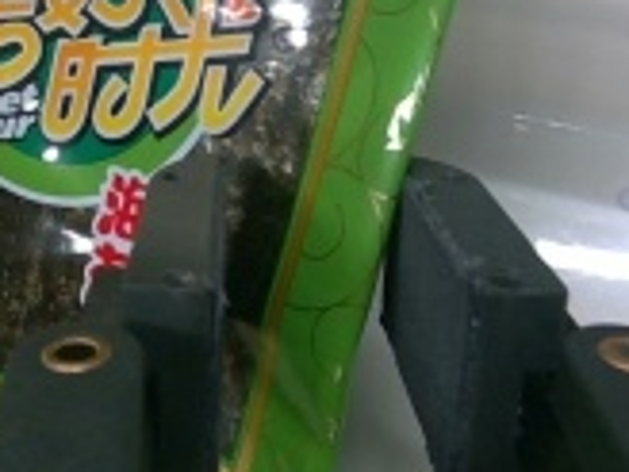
What depth does the camera see the surface at 281,404 at?
a: 0.055 meters b: 0.103 meters
Answer:
b
The surface at 465,362 is how far from the camera?
a: 0.075 meters b: 0.046 meters
Answer:
a
Tell me the distance from the viewpoint to the surface at 619,255.
a: 0.078 meters b: 0.026 meters c: 0.045 meters d: 0.135 meters
Answer:
d
